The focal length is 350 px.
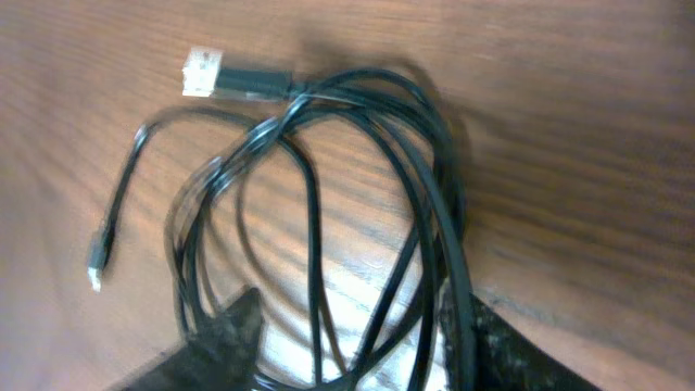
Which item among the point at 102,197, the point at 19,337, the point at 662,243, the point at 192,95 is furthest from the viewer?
the point at 19,337

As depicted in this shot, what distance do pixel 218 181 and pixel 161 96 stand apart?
7.0 centimetres

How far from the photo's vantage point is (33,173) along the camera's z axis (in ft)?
0.856

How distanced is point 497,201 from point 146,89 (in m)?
0.208

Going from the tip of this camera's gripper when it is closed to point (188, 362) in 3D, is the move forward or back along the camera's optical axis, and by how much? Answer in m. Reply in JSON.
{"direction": "back", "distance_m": 0.031}

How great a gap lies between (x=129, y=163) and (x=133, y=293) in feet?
0.261

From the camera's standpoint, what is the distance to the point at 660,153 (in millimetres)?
113

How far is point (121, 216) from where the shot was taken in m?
0.218

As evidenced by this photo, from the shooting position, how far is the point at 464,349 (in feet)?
0.229

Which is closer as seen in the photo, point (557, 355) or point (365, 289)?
point (557, 355)

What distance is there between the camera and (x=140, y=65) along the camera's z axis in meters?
0.218

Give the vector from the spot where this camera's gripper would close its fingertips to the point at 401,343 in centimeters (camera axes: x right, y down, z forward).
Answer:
(2.3, 2.6, 4.7)

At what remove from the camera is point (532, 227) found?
12.7 cm

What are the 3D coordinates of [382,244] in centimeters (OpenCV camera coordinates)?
(1.6, 2.2, 14.9)

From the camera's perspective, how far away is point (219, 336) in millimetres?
73

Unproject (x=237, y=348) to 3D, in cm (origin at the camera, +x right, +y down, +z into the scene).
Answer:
(-2.4, 3.5, 8.0)

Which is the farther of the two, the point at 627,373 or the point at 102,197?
the point at 102,197

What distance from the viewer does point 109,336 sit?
21.7 cm

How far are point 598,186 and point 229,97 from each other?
170 mm

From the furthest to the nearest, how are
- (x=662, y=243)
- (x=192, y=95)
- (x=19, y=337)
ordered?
(x=19, y=337), (x=192, y=95), (x=662, y=243)

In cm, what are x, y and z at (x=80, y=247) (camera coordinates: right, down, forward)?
(-17.6, 3.6, 23.3)

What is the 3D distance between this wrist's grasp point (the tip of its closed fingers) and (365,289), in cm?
5.7

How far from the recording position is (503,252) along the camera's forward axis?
5.12 inches

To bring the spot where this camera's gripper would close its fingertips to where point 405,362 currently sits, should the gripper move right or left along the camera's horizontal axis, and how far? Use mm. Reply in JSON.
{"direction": "right", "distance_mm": 25}

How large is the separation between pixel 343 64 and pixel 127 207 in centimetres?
15.9

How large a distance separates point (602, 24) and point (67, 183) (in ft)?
1.020

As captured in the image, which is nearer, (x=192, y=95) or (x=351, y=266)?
(x=351, y=266)
